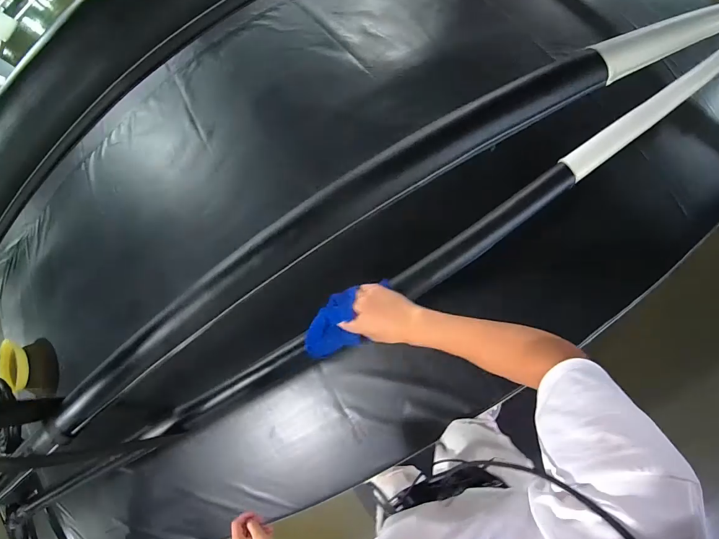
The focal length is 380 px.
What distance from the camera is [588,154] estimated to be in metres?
0.630

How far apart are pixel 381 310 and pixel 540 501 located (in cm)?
37.8

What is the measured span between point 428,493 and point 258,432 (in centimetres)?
72.4

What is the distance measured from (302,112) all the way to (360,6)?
696 mm

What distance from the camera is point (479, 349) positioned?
0.508m

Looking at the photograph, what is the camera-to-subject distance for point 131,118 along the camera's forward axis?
4.726 ft

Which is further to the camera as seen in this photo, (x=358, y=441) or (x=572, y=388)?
(x=358, y=441)

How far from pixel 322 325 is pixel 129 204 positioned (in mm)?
1165

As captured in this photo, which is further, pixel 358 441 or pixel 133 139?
pixel 133 139

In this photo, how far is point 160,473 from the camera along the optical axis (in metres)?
1.062

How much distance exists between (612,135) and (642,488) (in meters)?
0.711

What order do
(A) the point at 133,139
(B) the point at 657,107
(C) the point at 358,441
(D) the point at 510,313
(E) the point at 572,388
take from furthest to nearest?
(D) the point at 510,313 > (A) the point at 133,139 > (C) the point at 358,441 > (B) the point at 657,107 > (E) the point at 572,388

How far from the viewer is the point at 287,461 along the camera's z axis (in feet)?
3.430

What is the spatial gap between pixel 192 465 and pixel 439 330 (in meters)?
1.014

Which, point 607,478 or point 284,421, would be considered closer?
point 607,478

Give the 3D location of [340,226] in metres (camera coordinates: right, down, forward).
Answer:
(-0.019, -0.045, 0.389)

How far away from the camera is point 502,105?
381mm

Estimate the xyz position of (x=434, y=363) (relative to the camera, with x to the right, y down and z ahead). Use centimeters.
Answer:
(20.6, 25.8, 101.3)

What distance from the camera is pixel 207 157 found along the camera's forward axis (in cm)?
130.5

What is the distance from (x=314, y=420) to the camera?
3.530 feet

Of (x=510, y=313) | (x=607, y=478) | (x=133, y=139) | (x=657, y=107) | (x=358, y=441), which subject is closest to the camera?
(x=607, y=478)

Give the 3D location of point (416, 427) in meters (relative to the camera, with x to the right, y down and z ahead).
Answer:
(0.164, 0.448, 1.010)

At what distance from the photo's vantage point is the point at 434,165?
1.260ft
